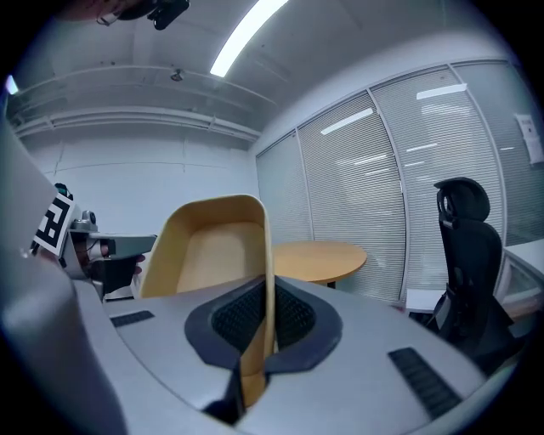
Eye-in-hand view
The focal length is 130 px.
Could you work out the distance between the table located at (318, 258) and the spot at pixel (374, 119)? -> 1.54m
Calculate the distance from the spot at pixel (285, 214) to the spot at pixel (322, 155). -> 1.05m
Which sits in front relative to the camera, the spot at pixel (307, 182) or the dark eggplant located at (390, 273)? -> The camera can't see the dark eggplant from here.
